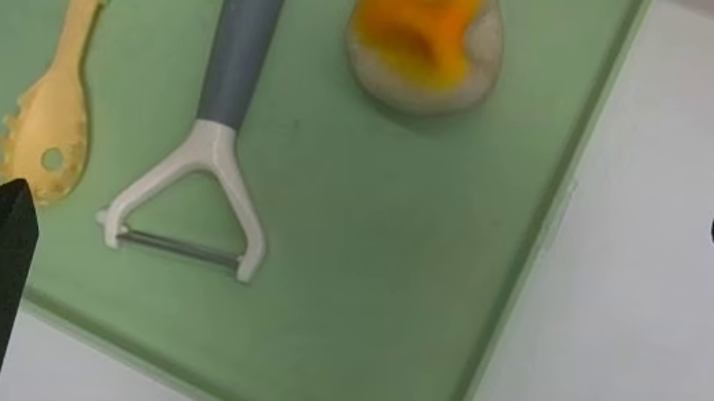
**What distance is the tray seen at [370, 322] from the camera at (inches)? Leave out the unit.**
13.4

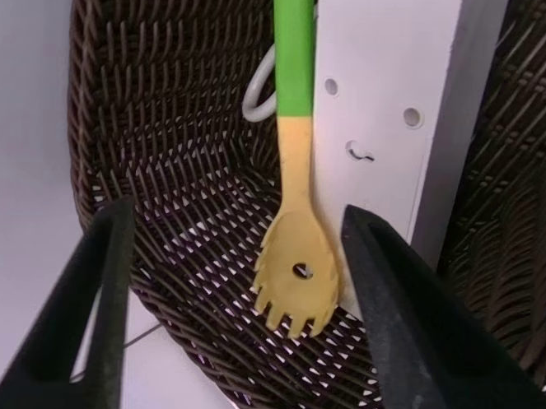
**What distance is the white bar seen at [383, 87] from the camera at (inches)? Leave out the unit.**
7.0

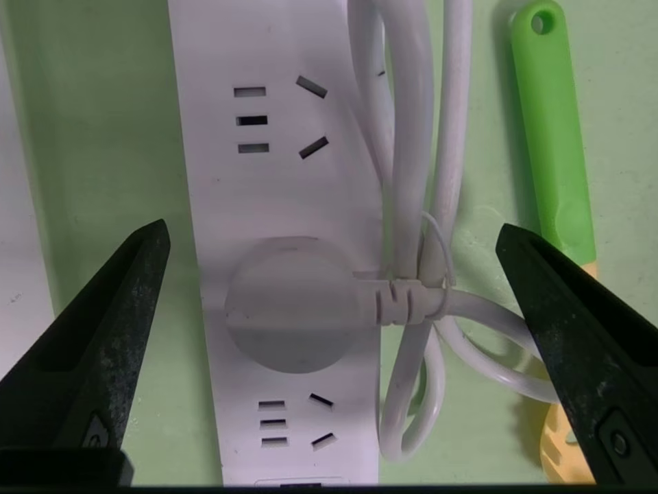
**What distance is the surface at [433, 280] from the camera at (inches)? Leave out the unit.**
4.3

